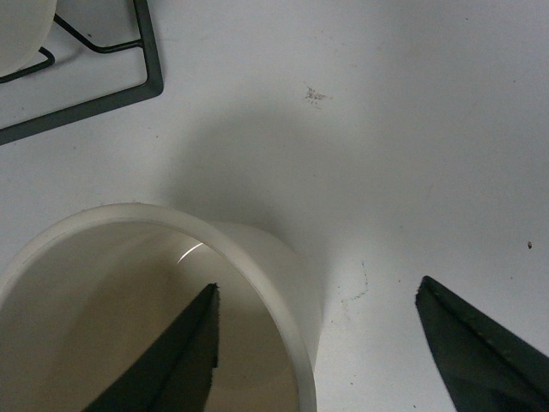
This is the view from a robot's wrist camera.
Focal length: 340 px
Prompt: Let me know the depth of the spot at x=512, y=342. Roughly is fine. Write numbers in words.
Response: Seven centimetres.

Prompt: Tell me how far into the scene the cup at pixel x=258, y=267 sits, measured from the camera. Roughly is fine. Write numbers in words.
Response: Eight centimetres.

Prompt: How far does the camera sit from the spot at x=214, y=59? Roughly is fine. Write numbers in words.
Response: Eighteen centimetres.

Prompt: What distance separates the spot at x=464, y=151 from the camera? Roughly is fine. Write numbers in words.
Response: Sixteen centimetres.

